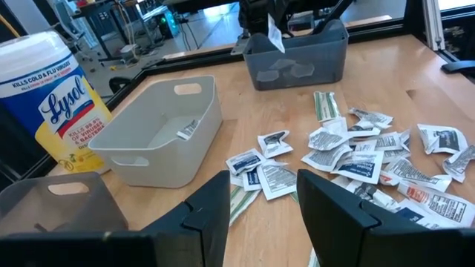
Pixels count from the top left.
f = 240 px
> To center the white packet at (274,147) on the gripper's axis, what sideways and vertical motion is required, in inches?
right: 1.5, down: 3.0
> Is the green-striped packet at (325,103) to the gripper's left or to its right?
right
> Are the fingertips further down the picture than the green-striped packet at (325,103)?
yes
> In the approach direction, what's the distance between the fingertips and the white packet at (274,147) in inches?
8.6
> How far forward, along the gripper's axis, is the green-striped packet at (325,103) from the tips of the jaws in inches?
12.1
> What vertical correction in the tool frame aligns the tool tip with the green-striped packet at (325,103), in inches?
down: 1.3
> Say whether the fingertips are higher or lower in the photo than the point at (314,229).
higher
